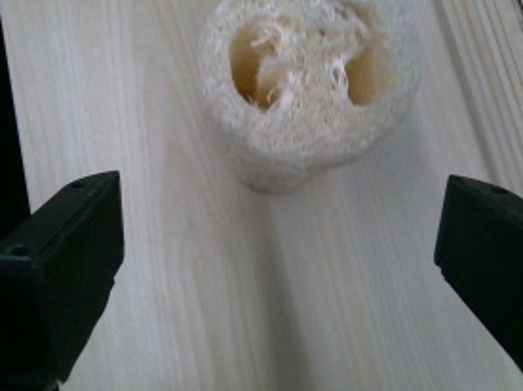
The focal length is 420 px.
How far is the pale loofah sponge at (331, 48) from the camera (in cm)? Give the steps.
Actual span ≈ 6.0 cm
Edge pixels: (210, 109), (407, 11)
Span in the image = √((407 − 210)² + (109 − 11)²) = 220 px
Distance from the camera = focal length × actual span / span in the image = 420 × 6.0 / 220 = 11.5 cm
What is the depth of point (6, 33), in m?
0.20
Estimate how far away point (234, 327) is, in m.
0.18
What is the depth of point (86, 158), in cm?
19.2
